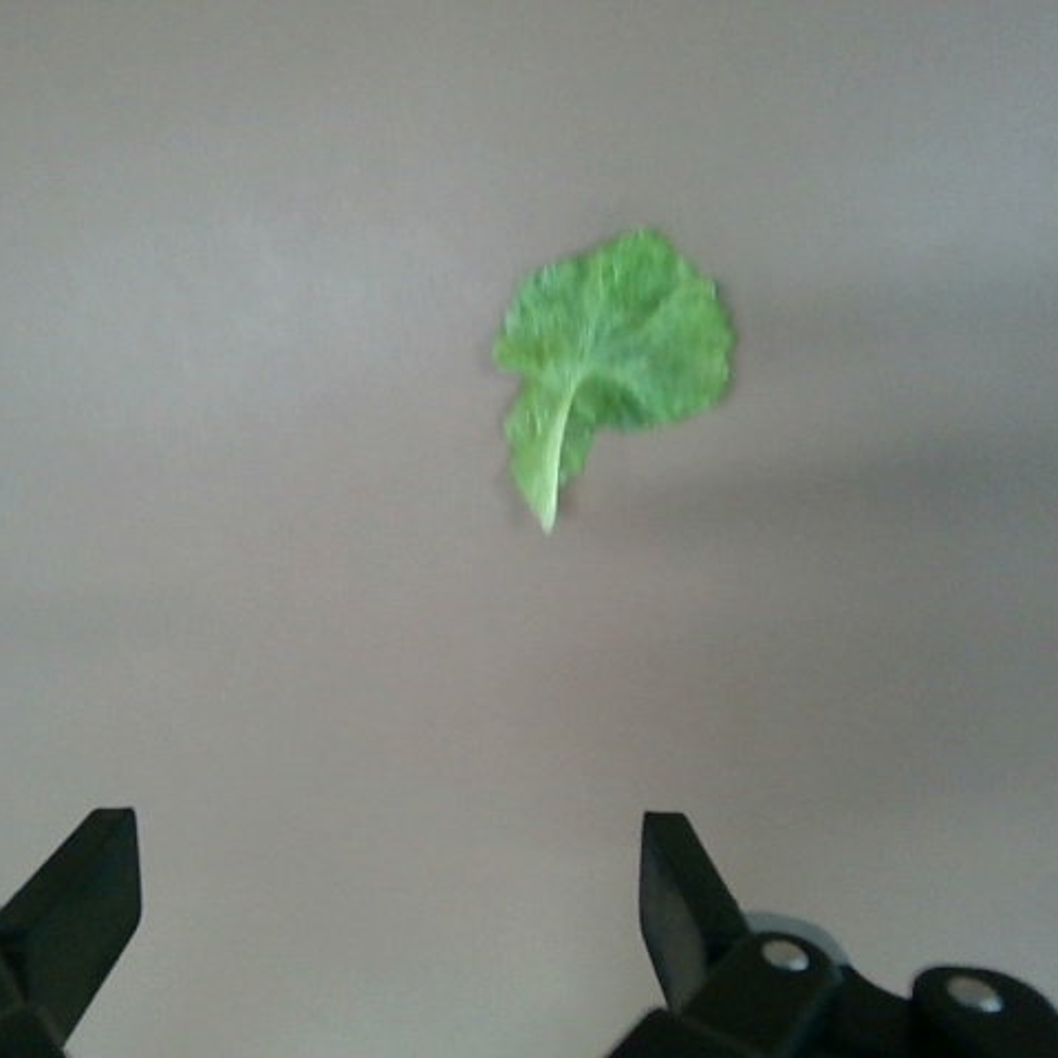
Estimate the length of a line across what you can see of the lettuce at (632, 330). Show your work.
Real size ≈ 14.0 cm
Edge pixels: (505, 429), (702, 276)
Size in pixels = √((702 − 505)² + (429 − 276)²) = 249 px
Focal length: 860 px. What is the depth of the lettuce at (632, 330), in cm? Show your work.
Distance from the camera = focal length × real size ÷ size in pixels = 860 × 14.0 ÷ 249 = 48.4 cm
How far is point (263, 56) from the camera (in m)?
0.484
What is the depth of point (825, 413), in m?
0.491
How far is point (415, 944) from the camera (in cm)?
62.1
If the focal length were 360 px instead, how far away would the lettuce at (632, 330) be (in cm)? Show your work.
Distance from the camera = focal length × real size ÷ size in pixels = 360 × 14.0 ÷ 249 = 20.2 cm
